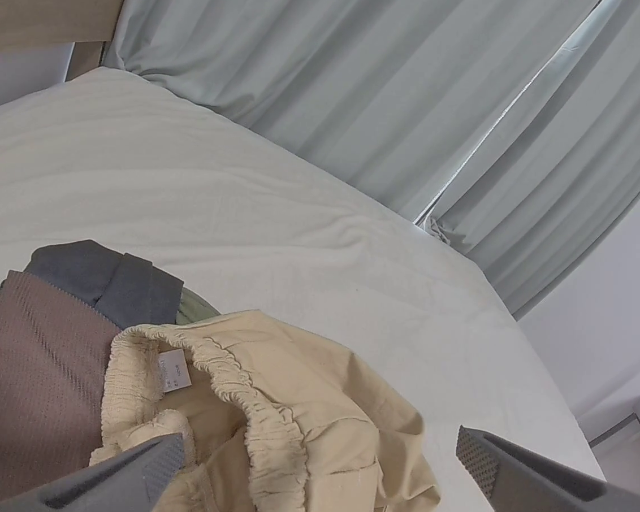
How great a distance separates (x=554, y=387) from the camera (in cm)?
92.5

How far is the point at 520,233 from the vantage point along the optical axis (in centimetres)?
153.0

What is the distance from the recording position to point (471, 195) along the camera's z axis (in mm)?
1339

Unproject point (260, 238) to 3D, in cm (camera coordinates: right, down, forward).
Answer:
(-9.9, -3.0, 49.1)

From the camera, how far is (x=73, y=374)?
0.142m

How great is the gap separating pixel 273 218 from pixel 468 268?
118.3 cm

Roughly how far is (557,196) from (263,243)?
1708 mm

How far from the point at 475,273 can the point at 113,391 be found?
5.224ft

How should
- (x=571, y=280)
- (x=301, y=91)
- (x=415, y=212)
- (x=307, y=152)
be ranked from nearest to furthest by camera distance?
(x=301, y=91) → (x=307, y=152) → (x=415, y=212) → (x=571, y=280)

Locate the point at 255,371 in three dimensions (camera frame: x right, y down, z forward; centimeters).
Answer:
(-3.8, 6.7, 16.1)

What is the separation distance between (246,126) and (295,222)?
1.962ft

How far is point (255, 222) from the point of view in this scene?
1.706 ft

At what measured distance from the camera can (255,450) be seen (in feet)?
0.331

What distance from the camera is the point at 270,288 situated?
41.0cm

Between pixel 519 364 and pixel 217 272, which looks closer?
pixel 217 272

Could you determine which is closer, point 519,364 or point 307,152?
point 519,364

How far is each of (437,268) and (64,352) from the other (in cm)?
105.6

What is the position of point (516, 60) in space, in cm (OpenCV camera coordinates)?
(78.5, -80.9, 94.1)

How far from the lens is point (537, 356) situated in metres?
1.070

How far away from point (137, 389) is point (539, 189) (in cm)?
184.0

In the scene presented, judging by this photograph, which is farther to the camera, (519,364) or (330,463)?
(519,364)

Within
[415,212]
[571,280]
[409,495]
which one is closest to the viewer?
[409,495]

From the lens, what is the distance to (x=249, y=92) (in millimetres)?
909
